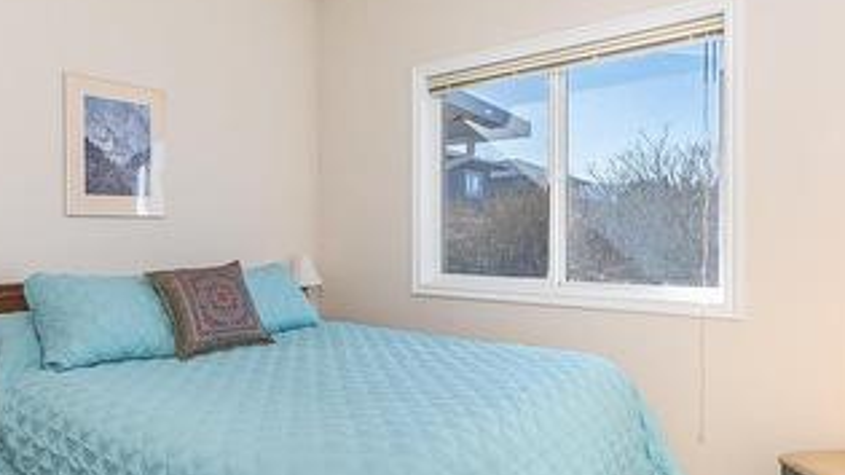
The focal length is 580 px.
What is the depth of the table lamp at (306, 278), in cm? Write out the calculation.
Edges: (296, 255), (316, 296)
Physical size ≈ 27.0 cm
Size in pixels = √((316 - 296)² + (296 - 255)²) = 46 px
Distance from the camera = focal length × physical size / size in pixels = 580 × 27.0 / 46 = 340.4 cm
